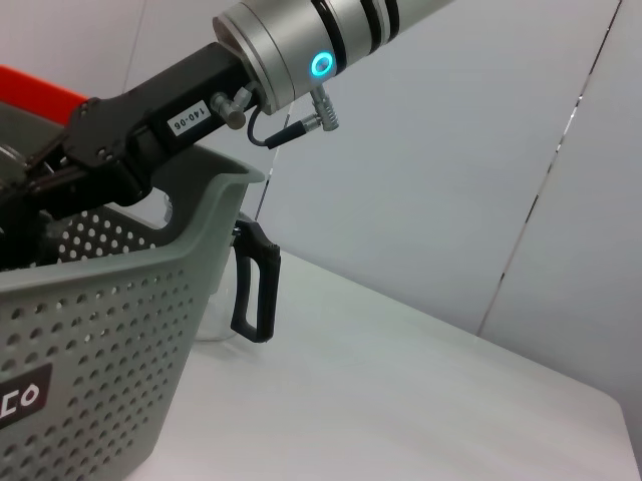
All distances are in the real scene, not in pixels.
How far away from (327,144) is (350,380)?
1.456 feet

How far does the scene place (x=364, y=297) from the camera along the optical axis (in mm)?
870

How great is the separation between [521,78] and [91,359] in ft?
2.410

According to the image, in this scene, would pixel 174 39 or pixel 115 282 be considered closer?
pixel 115 282

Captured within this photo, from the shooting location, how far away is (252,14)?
12.47 inches

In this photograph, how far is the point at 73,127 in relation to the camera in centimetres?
32.9

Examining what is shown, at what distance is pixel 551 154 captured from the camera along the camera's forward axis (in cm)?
83.9

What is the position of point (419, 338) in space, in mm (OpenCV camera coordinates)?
(134, 119, 782)

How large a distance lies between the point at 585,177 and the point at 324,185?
367 mm

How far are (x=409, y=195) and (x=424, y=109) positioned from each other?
0.412ft

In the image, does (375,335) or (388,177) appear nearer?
(375,335)

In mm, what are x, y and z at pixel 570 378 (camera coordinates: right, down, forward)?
(346, 181, 837)

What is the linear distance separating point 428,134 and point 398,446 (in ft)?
1.670

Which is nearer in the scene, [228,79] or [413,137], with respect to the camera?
[228,79]

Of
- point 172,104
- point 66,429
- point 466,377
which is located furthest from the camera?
point 466,377

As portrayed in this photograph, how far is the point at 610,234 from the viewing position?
83.3cm

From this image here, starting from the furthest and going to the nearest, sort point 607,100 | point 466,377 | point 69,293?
point 607,100 → point 466,377 → point 69,293

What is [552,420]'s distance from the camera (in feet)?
2.202

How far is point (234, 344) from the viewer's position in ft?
1.915

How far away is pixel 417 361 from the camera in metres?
0.701

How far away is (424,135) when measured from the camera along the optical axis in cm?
88.5

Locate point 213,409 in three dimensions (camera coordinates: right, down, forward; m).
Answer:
(-0.077, 0.125, 0.465)

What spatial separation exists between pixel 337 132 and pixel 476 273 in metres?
0.294
